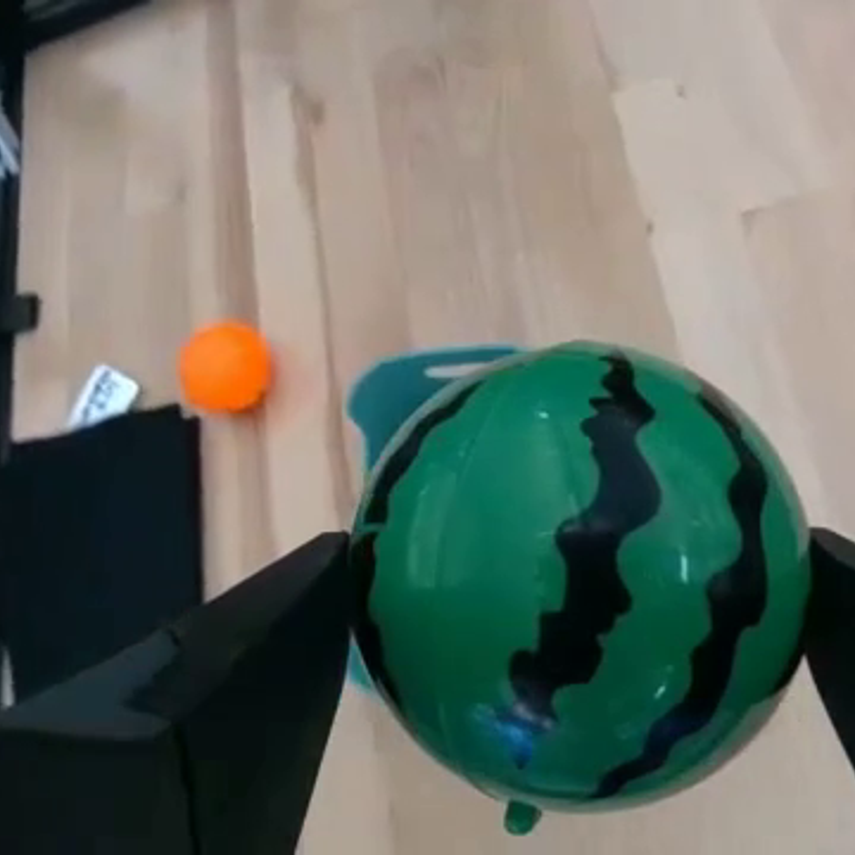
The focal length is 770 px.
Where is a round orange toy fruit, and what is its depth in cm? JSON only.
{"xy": [222, 364], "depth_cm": 42.1}
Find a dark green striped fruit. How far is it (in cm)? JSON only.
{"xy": [580, 566], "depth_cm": 7.7}
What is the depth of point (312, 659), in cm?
8.6
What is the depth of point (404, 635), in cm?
8.4
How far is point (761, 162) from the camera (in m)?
0.399
